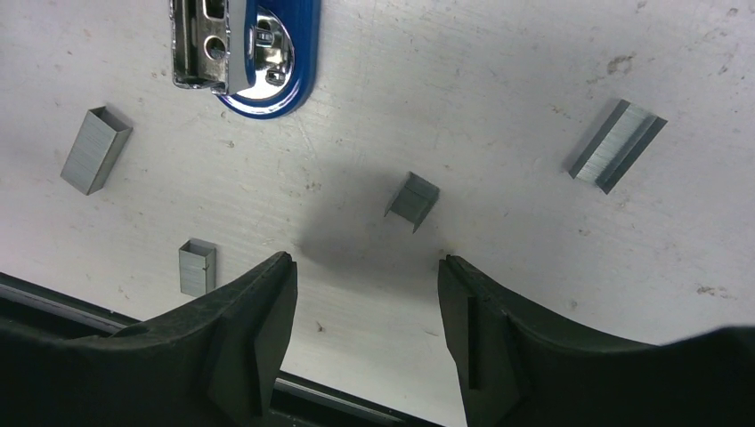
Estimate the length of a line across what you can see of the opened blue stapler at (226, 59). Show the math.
Actual size ≈ 4.2 cm
Opposite edges: (172, 59), (316, 59)
Size in the image = 316 − 172 = 144 px
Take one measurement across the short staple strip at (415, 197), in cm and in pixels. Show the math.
Actual size ≈ 1.6 cm
Opposite edges: (402, 217), (427, 180)
Size in the image = √((427 − 402)² + (217 − 180)²) = 45 px
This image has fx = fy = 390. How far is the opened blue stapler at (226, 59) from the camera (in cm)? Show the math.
Distance = focal length × actual size ÷ size in the image = 390 × 4.2 ÷ 144 = 11.4 cm
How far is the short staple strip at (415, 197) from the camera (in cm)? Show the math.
Distance = focal length × actual size ÷ size in the image = 390 × 1.6 ÷ 45 = 13.9 cm
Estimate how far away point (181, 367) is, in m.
0.060
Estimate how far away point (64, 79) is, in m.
0.142
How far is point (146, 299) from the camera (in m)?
0.189
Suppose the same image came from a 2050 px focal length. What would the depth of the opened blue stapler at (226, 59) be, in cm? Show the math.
Distance = focal length × actual size ÷ size in the image = 2050 × 4.2 ÷ 144 = 59.8 cm
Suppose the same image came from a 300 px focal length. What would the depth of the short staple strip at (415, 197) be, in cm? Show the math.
Distance = focal length × actual size ÷ size in the image = 300 × 1.6 ÷ 45 = 10.7 cm
